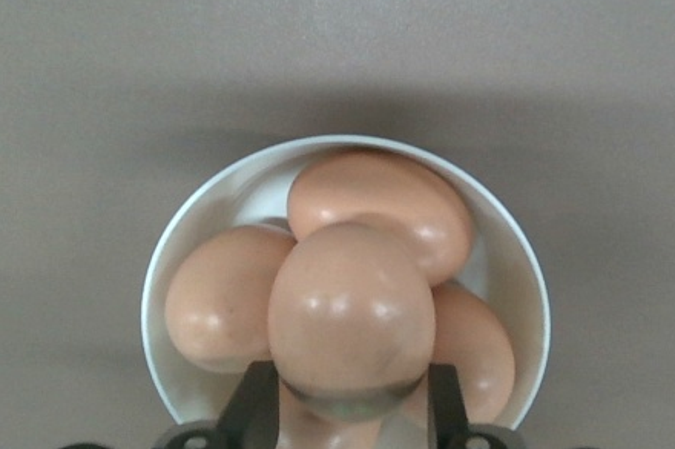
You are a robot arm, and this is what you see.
how far ahead of the gripper tips is the white bowl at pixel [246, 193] along its axis
(1) 1.2 centimeters (2) 1.8 centimeters (3) 0.7 centimeters (4) 2.9 centimeters
(4)

How far do I need to slide sideways to line up with the white bowl?
(1) 3.6 centimeters to the left (2) 3.6 centimeters to the right
(1)

how do i move the hand so it points straight at the brown egg at pixel [382, 189], left/right and up/down
(1) 0.7 centimeters to the right, 5.8 centimeters down (2) 0.7 centimeters to the right, 5.8 centimeters up
(2)

vertical offset, wrist-cam image, gripper line to the white bowl
(1) 5.4 centimeters up (2) 5.4 centimeters down
(1)

How far is it, along the gripper's heading, from the fingertips to the brown egg at pixel [382, 189]?
0.7 centimeters.

